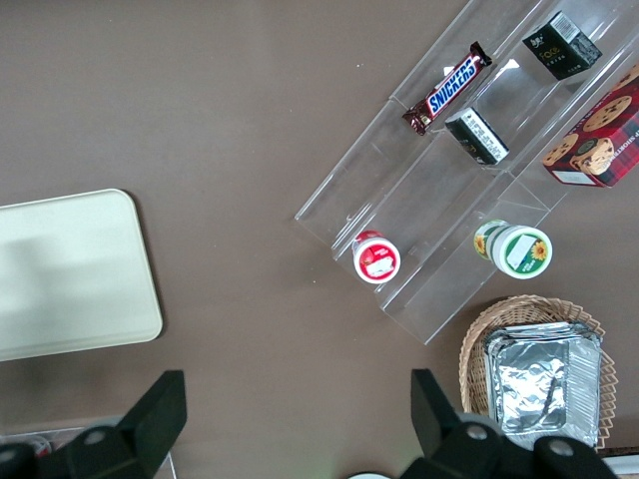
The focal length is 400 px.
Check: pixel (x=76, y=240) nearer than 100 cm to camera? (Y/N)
Y
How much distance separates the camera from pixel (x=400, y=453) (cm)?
68.9
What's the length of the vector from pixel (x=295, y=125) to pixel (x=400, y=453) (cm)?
57.7
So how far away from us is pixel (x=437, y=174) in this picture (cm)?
58.9
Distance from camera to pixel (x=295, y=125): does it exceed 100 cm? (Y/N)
N
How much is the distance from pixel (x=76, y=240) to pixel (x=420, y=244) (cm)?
53.1
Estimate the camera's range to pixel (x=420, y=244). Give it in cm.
60.7
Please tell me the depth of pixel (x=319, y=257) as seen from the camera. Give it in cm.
61.5
